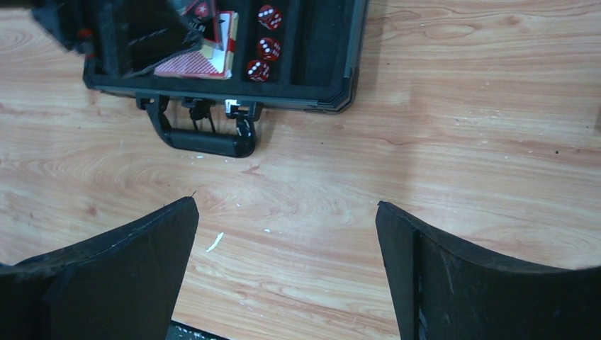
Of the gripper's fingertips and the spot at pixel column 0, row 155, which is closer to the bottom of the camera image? The gripper's fingertips
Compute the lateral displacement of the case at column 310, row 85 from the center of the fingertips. Right 0.7 inches
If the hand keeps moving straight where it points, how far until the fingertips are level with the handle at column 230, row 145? 6.0 inches
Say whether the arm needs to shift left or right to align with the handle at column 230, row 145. Left
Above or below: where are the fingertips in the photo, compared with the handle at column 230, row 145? Below
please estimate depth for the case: 11.9 inches
